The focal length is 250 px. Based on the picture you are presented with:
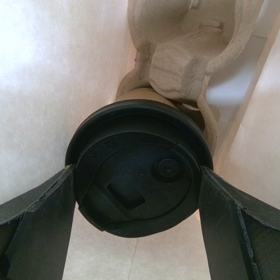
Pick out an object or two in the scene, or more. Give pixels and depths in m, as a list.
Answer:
- takeout coffee [136,163]: 0.135 m
- pulp carrier [179,64]: 0.161 m

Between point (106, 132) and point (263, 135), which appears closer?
point (106, 132)

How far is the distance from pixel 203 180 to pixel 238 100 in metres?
0.107

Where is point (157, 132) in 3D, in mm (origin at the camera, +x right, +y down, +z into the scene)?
(9, -4, 130)

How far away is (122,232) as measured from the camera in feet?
0.488

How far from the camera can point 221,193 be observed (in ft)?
0.352

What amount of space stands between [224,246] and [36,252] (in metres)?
0.072

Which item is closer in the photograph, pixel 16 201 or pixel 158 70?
pixel 16 201

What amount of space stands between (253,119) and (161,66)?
0.099m

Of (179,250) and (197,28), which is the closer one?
(197,28)

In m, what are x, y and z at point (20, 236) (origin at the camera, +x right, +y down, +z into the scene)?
(-0.036, 0.029, 0.075)

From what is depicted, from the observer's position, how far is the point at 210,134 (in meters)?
0.176

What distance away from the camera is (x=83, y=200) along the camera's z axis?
14.1 centimetres

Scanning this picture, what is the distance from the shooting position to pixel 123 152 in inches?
5.24

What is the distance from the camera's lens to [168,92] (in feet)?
0.552

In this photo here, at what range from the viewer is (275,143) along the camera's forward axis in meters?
0.208

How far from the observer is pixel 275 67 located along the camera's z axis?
0.632 ft

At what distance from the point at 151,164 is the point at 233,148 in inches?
4.80
